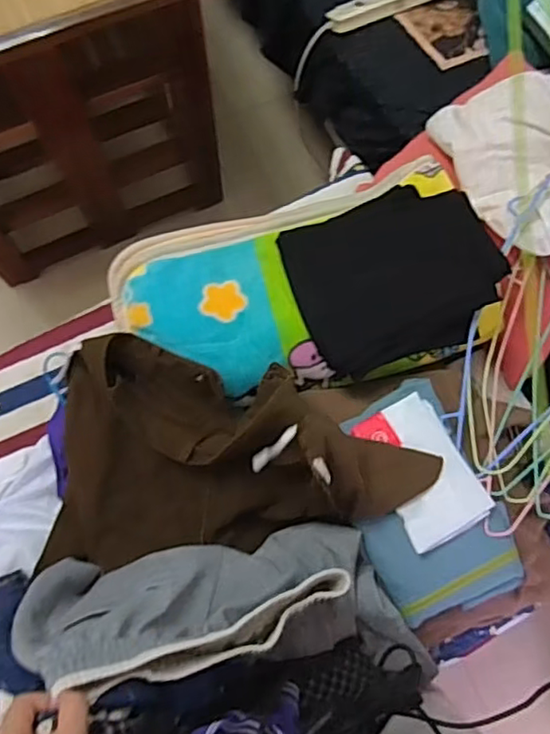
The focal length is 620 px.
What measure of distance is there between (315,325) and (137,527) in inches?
14.58

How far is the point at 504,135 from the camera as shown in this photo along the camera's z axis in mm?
942

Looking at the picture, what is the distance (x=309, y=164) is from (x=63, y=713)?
1393 mm

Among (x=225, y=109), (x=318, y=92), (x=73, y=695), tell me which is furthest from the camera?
(x=225, y=109)

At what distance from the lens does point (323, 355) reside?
887mm

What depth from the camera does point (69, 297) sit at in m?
1.620

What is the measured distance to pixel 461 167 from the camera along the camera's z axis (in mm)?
954

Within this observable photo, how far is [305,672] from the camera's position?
0.804 m

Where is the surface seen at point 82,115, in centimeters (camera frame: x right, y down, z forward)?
(-36.5, -47.7, 116.5)

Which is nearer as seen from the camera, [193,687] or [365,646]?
[193,687]

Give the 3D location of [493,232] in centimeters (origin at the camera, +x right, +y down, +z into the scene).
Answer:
(32.2, -19.9, 91.4)

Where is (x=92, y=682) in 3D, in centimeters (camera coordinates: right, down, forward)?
(-15.4, 26.5, 53.0)

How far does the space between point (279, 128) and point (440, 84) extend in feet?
1.754

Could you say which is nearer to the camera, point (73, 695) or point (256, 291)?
point (73, 695)

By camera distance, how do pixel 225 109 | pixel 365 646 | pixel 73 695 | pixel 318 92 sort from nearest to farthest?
pixel 73 695, pixel 365 646, pixel 318 92, pixel 225 109

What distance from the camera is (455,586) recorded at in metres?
0.817

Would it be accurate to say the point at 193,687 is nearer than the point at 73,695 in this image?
No

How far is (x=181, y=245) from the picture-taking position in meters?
0.909

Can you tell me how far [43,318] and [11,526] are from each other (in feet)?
2.815

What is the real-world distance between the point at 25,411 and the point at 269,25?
3.077 ft

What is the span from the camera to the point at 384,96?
1210 millimetres

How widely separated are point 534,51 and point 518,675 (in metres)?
1.182

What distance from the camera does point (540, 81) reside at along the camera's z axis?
967 millimetres
